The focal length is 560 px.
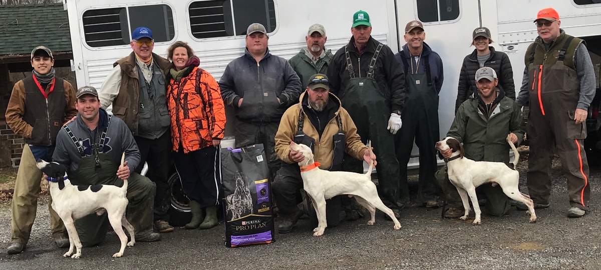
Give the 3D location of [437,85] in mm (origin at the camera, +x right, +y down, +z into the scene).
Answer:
(1474, -536, 6000)

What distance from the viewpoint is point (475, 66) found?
19.2 ft

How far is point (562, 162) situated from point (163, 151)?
3.89m

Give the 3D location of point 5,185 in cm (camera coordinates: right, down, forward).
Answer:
(-494, 85, 934)

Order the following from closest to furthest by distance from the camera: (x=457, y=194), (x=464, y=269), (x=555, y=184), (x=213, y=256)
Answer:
(x=464, y=269)
(x=213, y=256)
(x=457, y=194)
(x=555, y=184)

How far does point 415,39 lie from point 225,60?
2.06m

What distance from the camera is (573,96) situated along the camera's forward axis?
5.20 m

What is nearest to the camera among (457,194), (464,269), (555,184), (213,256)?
(464,269)

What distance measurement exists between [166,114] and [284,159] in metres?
1.32

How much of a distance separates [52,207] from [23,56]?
6.71m

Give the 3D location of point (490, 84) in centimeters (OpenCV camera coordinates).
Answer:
(182, -48, 536)

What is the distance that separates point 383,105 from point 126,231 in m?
2.85

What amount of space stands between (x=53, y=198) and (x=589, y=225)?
467 cm

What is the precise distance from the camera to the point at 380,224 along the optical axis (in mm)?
5395

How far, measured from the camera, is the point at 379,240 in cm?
484

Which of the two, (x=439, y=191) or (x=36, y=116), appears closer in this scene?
(x=36, y=116)

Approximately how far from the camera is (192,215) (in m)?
5.97

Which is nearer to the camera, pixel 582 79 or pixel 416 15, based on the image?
pixel 582 79

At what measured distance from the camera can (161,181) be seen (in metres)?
5.85

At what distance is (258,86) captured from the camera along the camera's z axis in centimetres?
578

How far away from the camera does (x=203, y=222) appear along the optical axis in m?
5.86

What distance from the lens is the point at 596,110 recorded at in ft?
23.0
